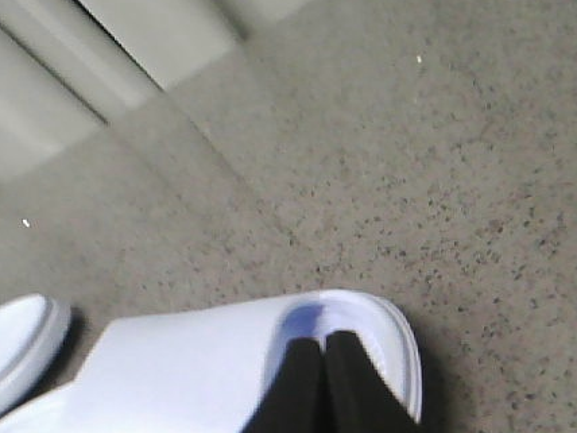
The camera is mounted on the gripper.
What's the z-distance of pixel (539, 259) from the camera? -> 0.237 meters.
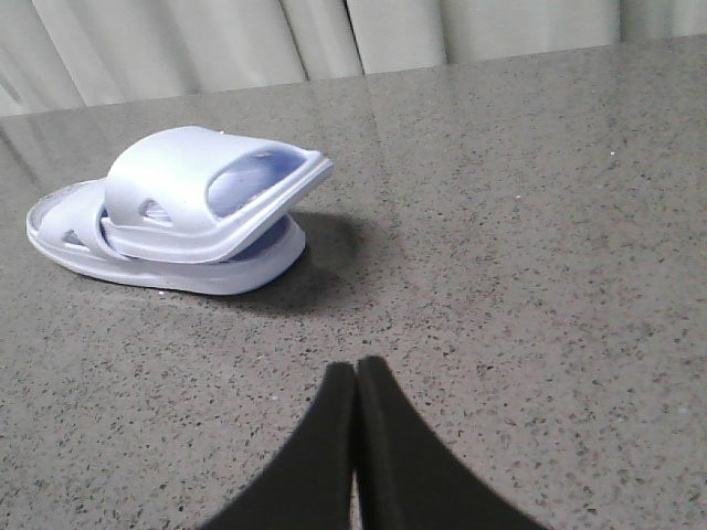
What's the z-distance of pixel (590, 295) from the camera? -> 0.277 meters.
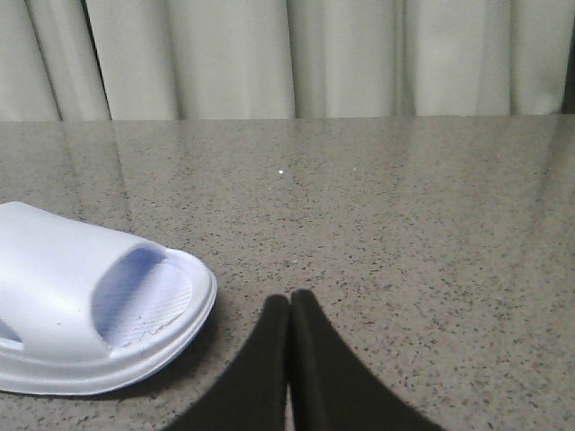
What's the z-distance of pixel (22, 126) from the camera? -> 0.618 meters.
